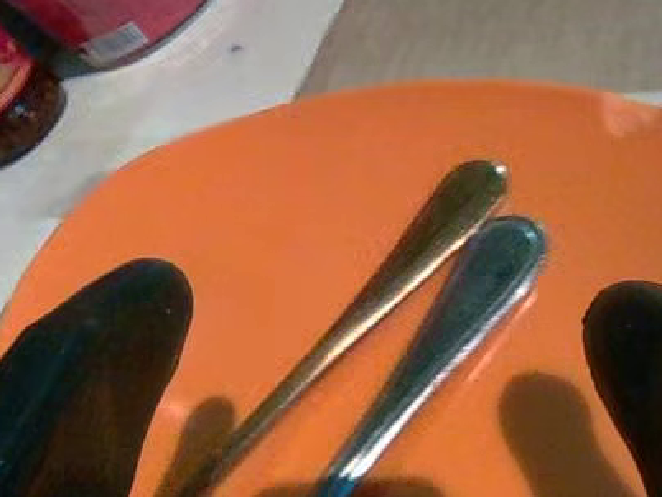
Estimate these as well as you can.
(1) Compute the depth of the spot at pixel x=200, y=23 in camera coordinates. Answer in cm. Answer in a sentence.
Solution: The range from the camera to the spot at pixel x=200, y=23 is 33 cm.
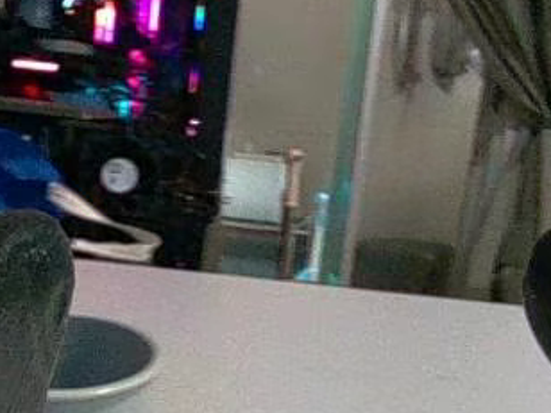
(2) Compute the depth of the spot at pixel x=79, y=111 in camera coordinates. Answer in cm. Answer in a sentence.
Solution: The range from the camera to the spot at pixel x=79, y=111 is 102 cm.
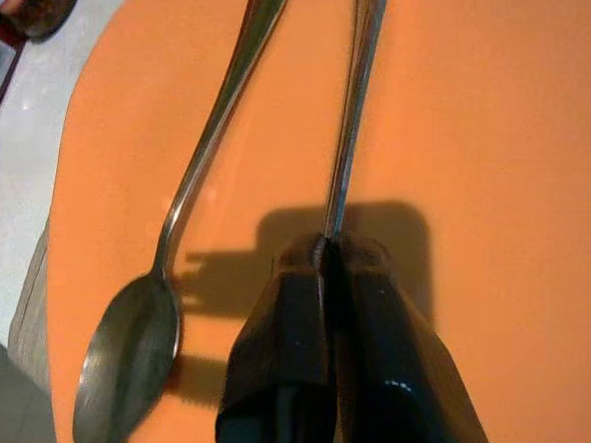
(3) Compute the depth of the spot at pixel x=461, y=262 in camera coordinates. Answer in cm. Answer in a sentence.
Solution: The range from the camera to the spot at pixel x=461, y=262 is 9 cm.
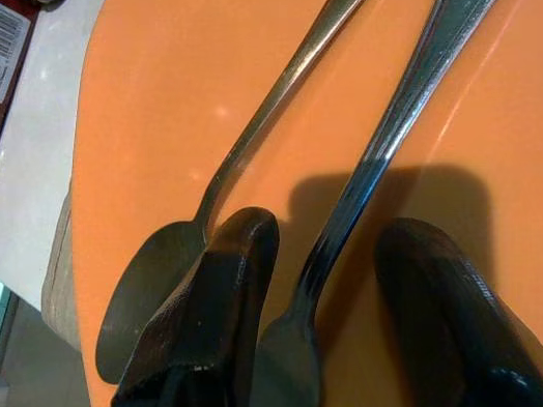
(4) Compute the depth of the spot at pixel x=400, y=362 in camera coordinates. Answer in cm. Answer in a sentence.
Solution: The range from the camera to the spot at pixel x=400, y=362 is 9 cm.
